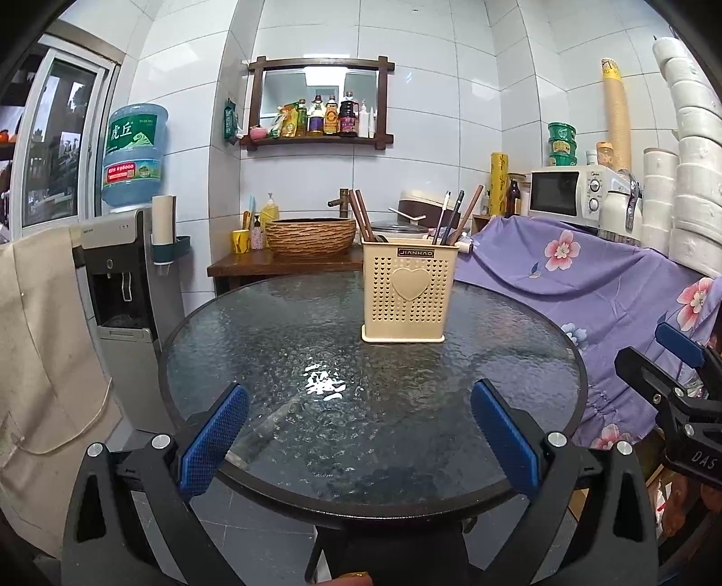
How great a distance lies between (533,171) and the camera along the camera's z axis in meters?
1.003

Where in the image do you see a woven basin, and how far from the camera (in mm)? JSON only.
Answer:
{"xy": [309, 234], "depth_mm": 977}

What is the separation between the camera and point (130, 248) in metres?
0.657

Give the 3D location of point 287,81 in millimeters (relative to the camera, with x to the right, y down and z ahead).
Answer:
(-393, -1190, 1090)

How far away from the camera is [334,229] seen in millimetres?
1006

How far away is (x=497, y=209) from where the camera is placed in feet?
4.153

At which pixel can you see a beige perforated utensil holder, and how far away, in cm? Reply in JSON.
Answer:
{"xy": [408, 295], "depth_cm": 40.3}

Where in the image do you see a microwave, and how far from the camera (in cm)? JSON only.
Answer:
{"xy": [568, 195], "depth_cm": 81.4}

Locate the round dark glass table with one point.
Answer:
[270,361]

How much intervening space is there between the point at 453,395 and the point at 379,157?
132.0 cm

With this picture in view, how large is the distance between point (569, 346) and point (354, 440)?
43.7 cm

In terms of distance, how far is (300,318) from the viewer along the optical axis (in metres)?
0.515

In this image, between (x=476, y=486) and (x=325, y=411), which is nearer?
(x=476, y=486)

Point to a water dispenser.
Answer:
(122, 271)

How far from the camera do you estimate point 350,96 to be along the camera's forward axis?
1091 mm

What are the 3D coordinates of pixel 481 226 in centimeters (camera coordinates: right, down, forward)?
(67.9, -43.3, 140.6)

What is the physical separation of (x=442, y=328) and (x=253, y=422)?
30.8cm

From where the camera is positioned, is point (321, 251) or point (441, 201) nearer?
point (321, 251)

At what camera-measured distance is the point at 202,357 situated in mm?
365

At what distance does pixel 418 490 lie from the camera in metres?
0.187

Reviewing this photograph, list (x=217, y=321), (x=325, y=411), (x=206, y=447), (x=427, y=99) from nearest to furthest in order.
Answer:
(x=206, y=447) < (x=325, y=411) < (x=217, y=321) < (x=427, y=99)

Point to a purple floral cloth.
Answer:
(609,288)

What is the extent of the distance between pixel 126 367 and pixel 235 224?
0.850 meters
